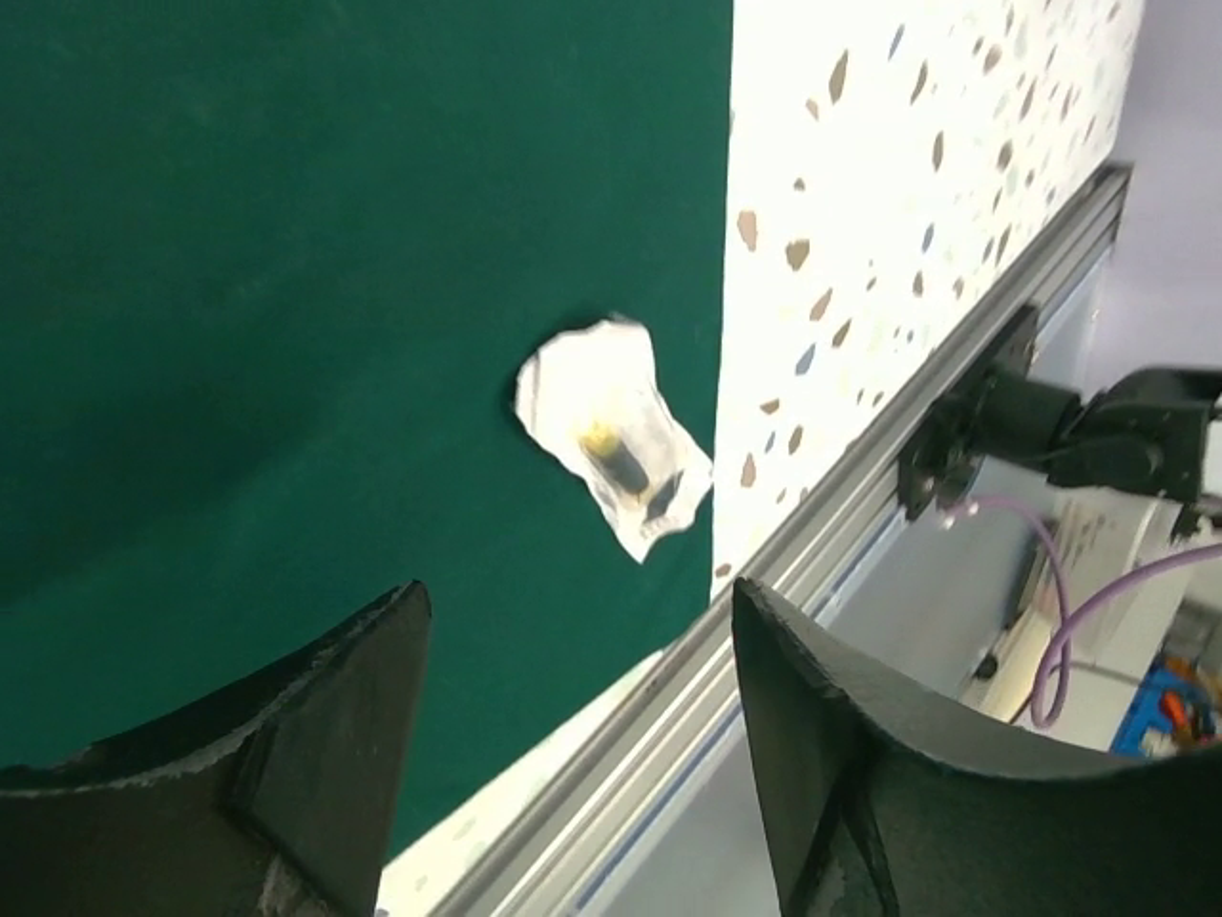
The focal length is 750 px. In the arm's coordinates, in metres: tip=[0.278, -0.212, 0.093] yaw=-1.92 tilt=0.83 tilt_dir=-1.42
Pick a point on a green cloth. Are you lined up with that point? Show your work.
Green cloth: at (298, 228)
Where the gripper would land if it went straight down: (381, 455)
Gap right in the picture ≈ -0.012 m
Gap up in the picture ≈ 0.060 m
Picture right, in the arm's axes = (cos(yaw), sin(yaw)) = (cos(-1.92), sin(-1.92)) = (-0.342, -0.940)
Picture up, in the arm's axes = (-sin(yaw), cos(yaw)) = (0.940, -0.342)
Move = gap right · picture right + gap up · picture up = -0.012 · (-0.342, -0.940) + 0.060 · (0.940, -0.342) = (0.061, -0.009) m
New position = tip + move = (0.278, -0.212) + (0.061, -0.009) = (0.339, -0.221) m
Distance to move = √(0.061² + (-0.009)²) = 0.062 m
Lined up (within 0.02 m)? 0.062 ≥ 0.02, so no
